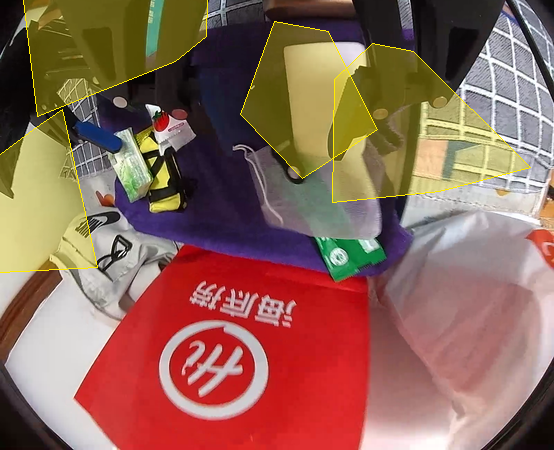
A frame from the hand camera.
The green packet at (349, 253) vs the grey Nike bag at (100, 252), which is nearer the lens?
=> green packet
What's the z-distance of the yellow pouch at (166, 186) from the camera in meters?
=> 0.220
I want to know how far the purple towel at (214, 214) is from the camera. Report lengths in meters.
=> 0.237
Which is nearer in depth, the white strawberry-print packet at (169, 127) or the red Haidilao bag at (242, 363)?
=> red Haidilao bag
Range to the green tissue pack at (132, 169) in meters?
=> 0.185
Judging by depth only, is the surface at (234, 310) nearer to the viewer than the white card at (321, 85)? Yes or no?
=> no
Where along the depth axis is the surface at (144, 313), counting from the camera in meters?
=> 0.157
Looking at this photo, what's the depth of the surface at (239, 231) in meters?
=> 0.229
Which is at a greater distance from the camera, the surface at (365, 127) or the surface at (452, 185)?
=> surface at (452, 185)
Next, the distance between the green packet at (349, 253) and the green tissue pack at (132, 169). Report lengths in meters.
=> 0.235
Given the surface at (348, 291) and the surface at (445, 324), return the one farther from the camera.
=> surface at (348, 291)
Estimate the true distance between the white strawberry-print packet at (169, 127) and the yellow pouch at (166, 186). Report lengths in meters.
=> 0.074
